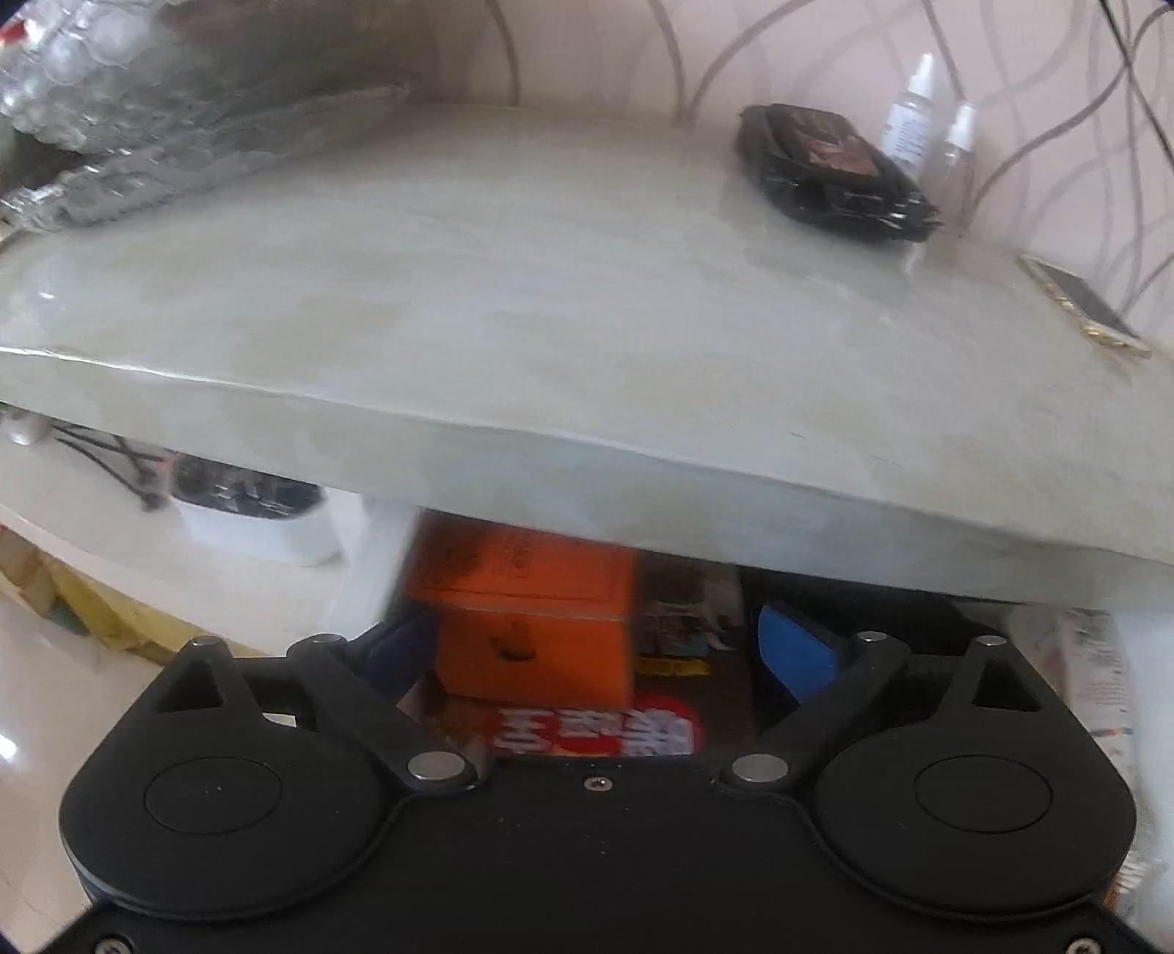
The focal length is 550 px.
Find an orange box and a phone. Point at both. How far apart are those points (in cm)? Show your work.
Orange box: at (536, 610), depth ≈ 15.3 cm
Phone: at (1057, 286), depth ≈ 32.1 cm
Difference in the image plane ≈ 44.7 cm
Depth difference = 32.1 - 15.3 = 16.8 cm
Straight-line distance = sqrt(difference in the image plane^2 + depth difference^2) = sqrt(44.7^2 + 16.8^2) = 47.8 cm
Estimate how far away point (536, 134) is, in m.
0.299
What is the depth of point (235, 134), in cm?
17.4
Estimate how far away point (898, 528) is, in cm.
12.2
